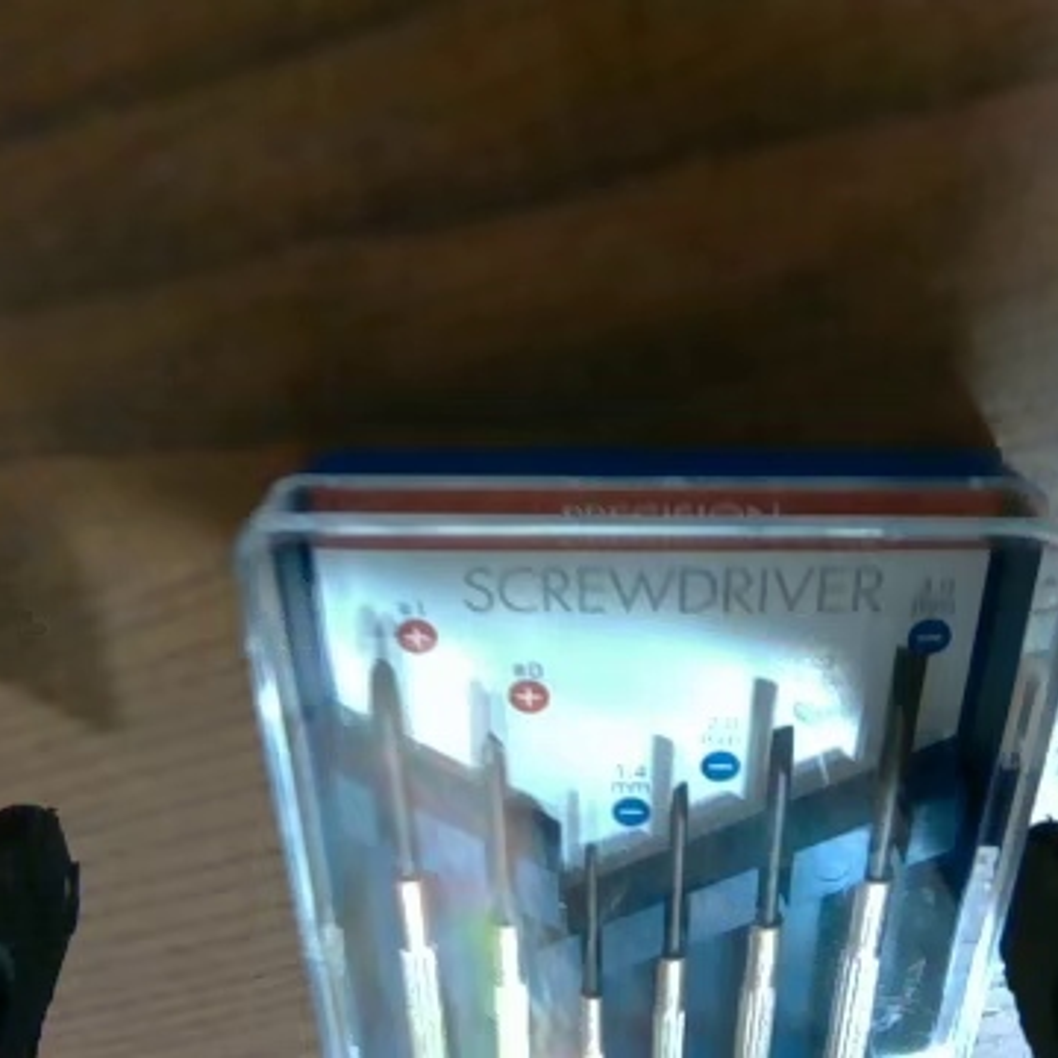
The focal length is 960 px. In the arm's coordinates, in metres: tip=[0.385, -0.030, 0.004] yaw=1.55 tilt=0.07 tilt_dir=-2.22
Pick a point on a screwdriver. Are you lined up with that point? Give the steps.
Screwdriver: pixel (762, 936)
Where the gripper would land: (533, 824)
Gap right in the picture ≈ 0.025 m
Gap up in the picture ≈ -0.014 m
Picture right, in the arm's axes = (cos(yaw), sin(yaw)) = (cos(1.55), sin(1.55)) = (0.021, 1.000)
Picture up, in the arm's axes = (-sin(yaw), cos(yaw)) = (-1.000, 0.021)
Move = gap right * picture right + gap up * picture up = 0.025 * (0.021, 1.000) + (-0.014) * (-1.000, 0.021) = (0.015, 0.025) m
Target = tip + move = (0.385, -0.030) + (0.015, 0.025) = (0.400, -0.005) m
Distance to move = sqrt(0.015^2 + 0.025^2) = 0.029 m
Lined up (within 0.02 m)? 0.029 >= 0.02, so no
